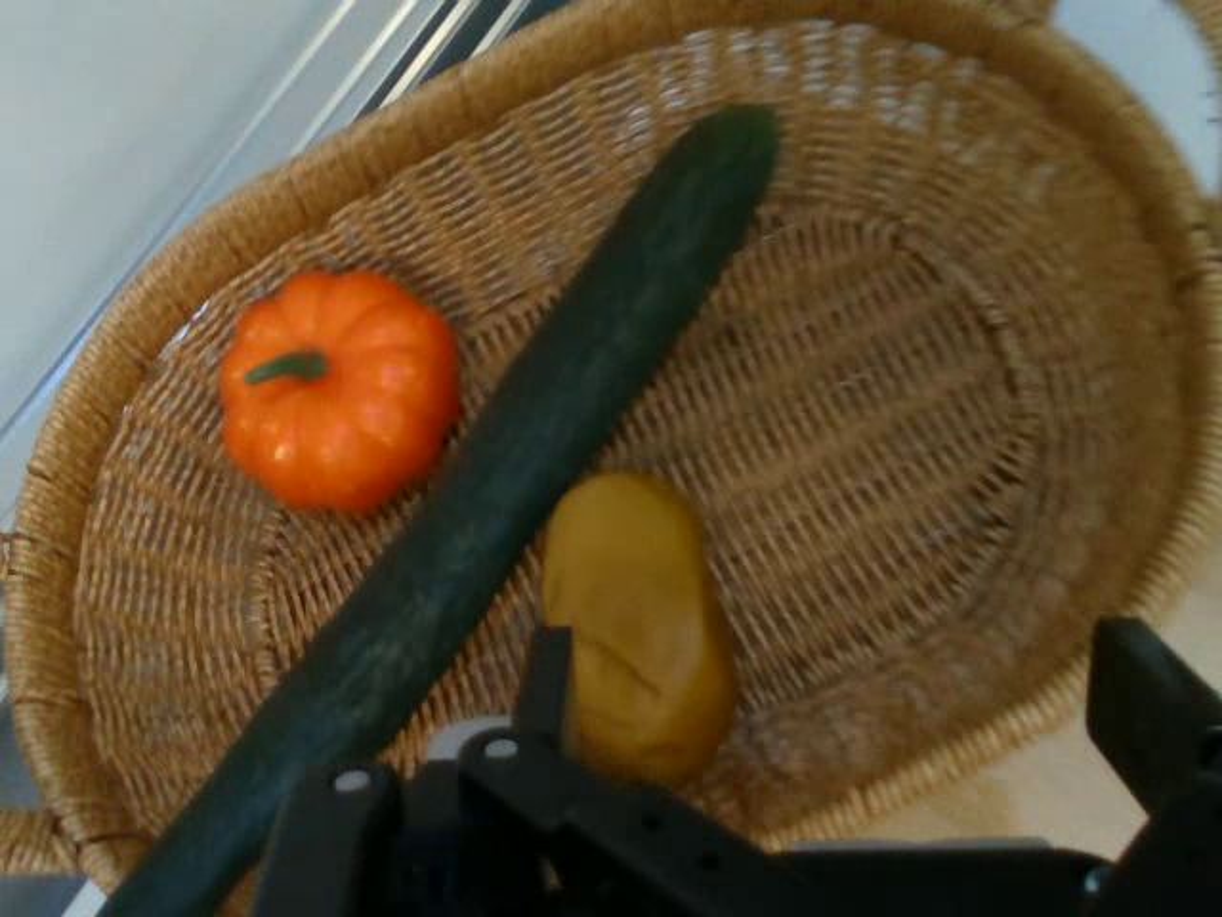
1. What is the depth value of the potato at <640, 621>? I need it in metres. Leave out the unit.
0.31
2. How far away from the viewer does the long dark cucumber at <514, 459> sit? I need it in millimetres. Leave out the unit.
348
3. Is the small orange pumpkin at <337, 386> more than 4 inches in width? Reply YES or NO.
NO
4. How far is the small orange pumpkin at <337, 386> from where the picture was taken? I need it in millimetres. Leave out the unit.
372
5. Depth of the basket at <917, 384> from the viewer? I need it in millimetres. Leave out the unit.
376
